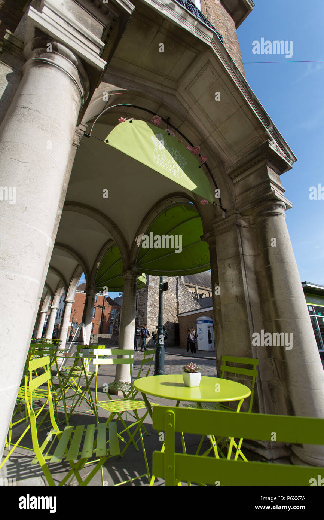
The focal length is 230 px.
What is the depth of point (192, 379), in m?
2.201
